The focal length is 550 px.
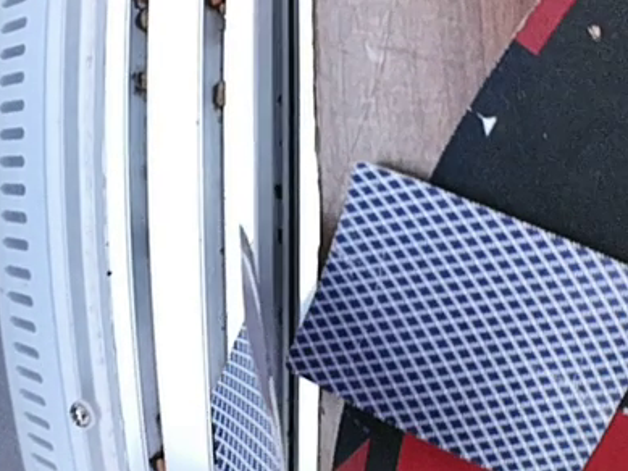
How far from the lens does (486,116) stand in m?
0.125

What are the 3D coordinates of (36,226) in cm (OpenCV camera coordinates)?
(-10.5, -0.3, 18.9)

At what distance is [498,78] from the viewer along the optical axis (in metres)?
0.122

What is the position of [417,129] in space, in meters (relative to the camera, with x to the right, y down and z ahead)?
(0.026, -0.026, 0.134)

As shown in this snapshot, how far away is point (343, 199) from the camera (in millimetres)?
145

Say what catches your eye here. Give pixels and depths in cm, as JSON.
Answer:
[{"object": "metal rail", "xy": [184, 155], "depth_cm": 16.2}]

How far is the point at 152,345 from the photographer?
0.595 ft

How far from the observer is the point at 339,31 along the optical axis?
138 millimetres

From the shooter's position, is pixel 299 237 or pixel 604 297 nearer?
pixel 604 297

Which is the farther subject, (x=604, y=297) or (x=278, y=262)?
(x=278, y=262)

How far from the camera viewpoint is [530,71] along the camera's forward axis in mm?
119

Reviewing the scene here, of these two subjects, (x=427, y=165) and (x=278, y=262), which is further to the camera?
(x=278, y=262)

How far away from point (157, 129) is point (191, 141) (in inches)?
0.54

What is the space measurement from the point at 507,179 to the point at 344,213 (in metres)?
0.041

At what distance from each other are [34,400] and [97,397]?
0.140 feet

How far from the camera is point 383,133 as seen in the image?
0.138m

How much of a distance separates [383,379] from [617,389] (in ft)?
0.197

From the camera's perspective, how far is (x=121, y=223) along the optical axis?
17.5 cm
